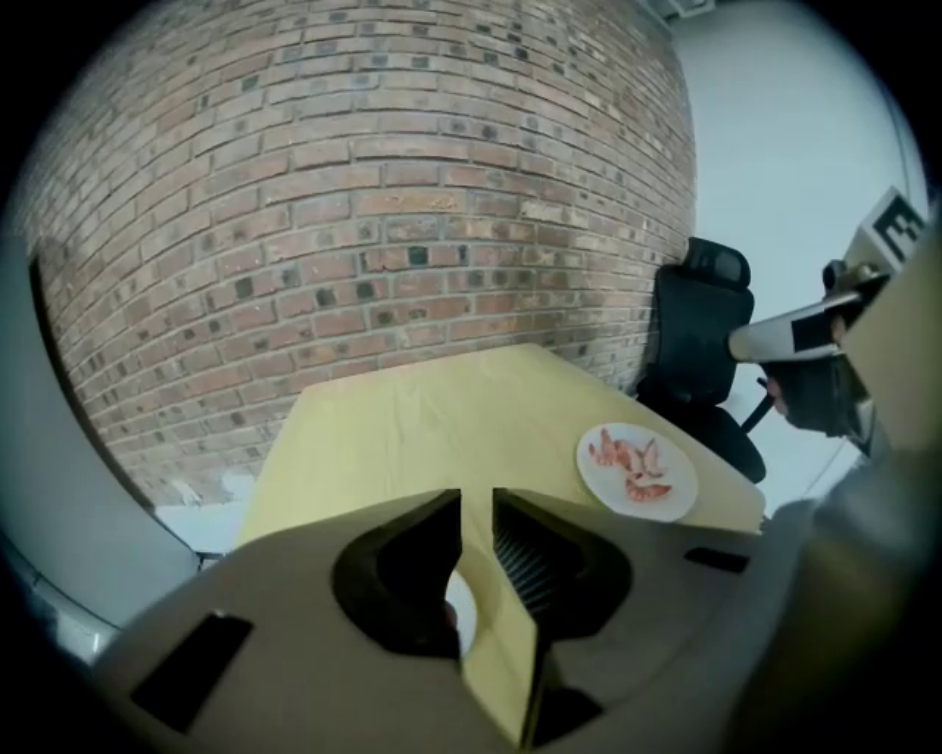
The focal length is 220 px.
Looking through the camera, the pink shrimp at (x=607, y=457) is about 24 centimeters away.
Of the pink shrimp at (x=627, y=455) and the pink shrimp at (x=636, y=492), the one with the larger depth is the pink shrimp at (x=627, y=455).
